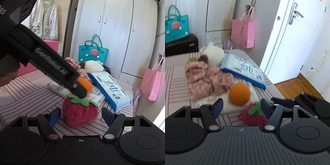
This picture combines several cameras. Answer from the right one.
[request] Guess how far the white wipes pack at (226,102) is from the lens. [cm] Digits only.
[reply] 17.6
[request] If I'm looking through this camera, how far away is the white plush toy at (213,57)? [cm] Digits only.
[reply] 21.4
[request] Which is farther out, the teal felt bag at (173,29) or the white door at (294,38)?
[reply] white door
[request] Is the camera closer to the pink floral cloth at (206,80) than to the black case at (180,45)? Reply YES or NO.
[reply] YES
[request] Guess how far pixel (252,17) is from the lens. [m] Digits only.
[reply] 0.732
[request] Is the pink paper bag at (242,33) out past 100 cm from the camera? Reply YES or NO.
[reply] NO
